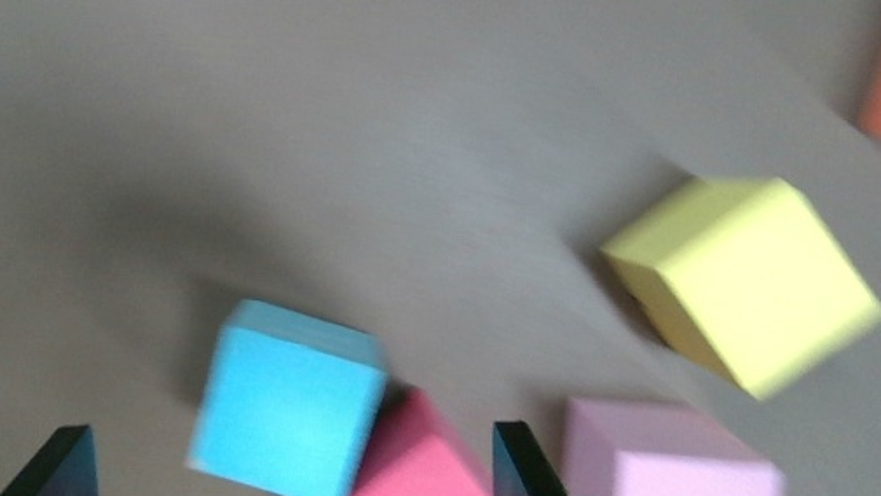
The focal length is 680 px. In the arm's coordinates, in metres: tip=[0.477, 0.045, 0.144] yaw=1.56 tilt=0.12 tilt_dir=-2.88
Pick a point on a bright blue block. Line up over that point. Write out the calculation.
Bright blue block: at (295, 379)
Spot straight below the gripper: (319, 337)
Offset right in the image ≈ -0.009 m
Offset up in the image ≈ -0.014 m
Image right, in the arm's axes = (cos(yaw), sin(yaw)) = (cos(1.56), sin(1.56)) = (0.011, 1.000)
Image up, in the arm's axes = (-sin(yaw), cos(yaw)) = (-1.000, 0.011)
Move = offset right · image right + offset up · image up = -0.009 · (0.011, 1.000) + (-0.014) · (-1.000, 0.011) = (0.014, -0.009) m
Target = tip + move = (0.477, 0.045) + (0.014, -0.009) = (0.491, 0.036) m
Distance to move = √(0.014² + (-0.009)²) = 0.017 m
Lined up before the move (within 0.02 m)? 0.017 < 0.02, so yes
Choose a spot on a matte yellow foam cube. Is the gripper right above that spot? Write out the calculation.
Matte yellow foam cube: at (742, 278)
Spot straight below the gripper: (319, 337)
Offset right in the image ≈ 0.160 m
Offset up in the image ≈ 0.022 m
Image right, in the arm's axes = (cos(yaw), sin(yaw)) = (cos(1.56), sin(1.56)) = (0.011, 1.000)
Image up, in the arm's axes = (-sin(yaw), cos(yaw)) = (-1.000, 0.011)
Move = offset right · image right + offset up · image up = 0.160 · (0.011, 1.000) + 0.022 · (-1.000, 0.011) = (-0.020, 0.160) m
Target = tip + move = (0.477, 0.045) + (-0.020, 0.160) = (0.457, 0.205) m
Distance to move = √((-0.020)² + 0.160²) = 0.161 m
Lined up (within 0.02 m)? 0.161 ≥ 0.02, so no
